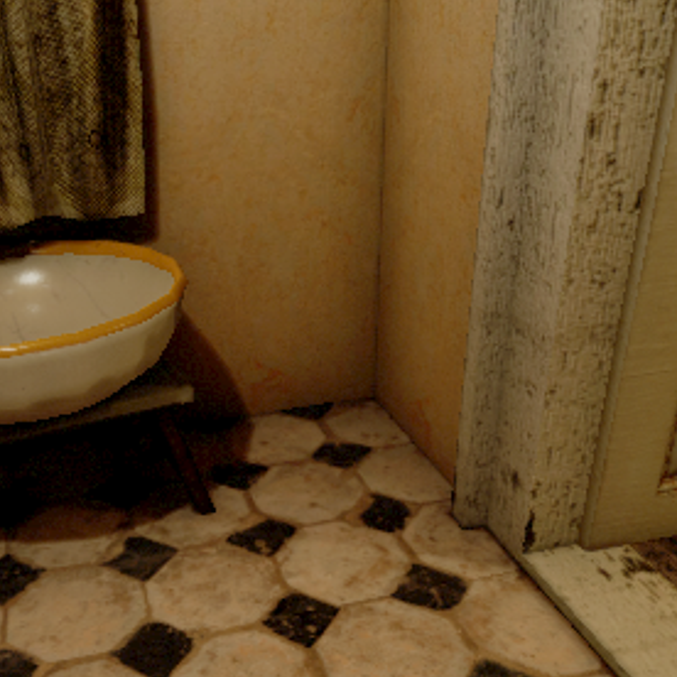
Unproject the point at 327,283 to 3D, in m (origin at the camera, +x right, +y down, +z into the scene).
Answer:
(-0.04, -0.14, 2.18)

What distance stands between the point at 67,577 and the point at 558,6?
4.53 ft

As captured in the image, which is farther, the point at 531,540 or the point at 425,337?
the point at 425,337

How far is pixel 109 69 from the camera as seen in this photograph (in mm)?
1703

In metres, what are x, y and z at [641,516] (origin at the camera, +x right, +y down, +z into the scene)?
(0.60, 0.37, 1.65)

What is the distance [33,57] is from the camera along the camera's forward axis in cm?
163

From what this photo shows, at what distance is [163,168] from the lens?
75.7 inches

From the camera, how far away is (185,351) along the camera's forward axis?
211 centimetres

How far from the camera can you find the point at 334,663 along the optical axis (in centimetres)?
137

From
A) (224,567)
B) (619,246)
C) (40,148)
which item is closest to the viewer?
(619,246)

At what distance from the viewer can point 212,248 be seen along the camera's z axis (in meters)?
2.04

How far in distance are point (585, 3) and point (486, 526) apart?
1.03m

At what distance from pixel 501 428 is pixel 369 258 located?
2.37ft

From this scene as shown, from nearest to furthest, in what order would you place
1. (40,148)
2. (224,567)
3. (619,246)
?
(619,246) < (224,567) < (40,148)

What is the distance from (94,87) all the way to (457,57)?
2.50ft

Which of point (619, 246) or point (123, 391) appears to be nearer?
point (619, 246)

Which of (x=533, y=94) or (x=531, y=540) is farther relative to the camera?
(x=531, y=540)

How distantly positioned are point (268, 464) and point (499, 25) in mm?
1114

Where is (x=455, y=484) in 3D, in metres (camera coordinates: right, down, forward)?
(0.25, 0.33, 1.77)

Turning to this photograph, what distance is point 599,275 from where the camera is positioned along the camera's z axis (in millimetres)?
1435

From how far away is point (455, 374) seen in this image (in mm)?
1849

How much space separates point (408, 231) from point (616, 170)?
698mm

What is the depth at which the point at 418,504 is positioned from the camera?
6.05ft
